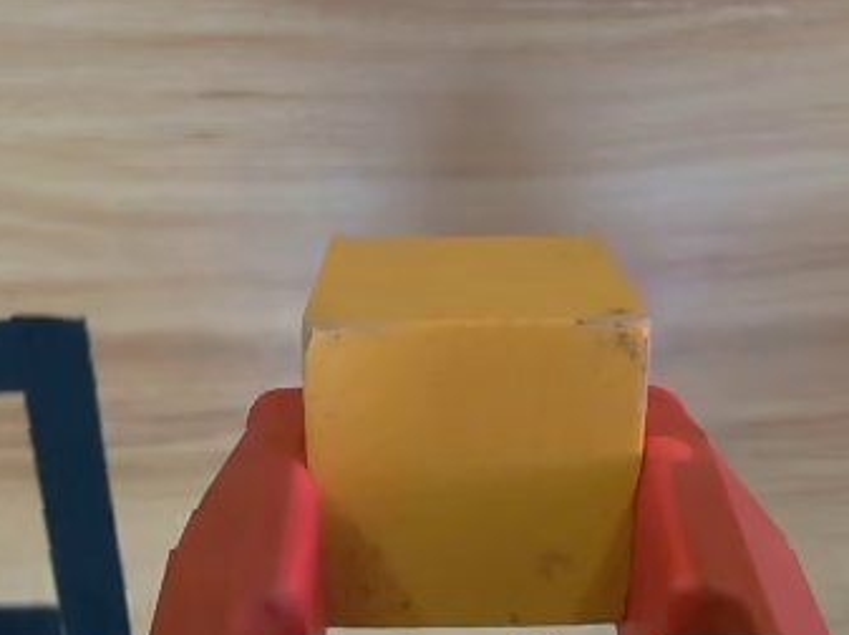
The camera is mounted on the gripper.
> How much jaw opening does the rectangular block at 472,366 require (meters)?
0.041 meters
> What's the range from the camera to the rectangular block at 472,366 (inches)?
4.6 inches
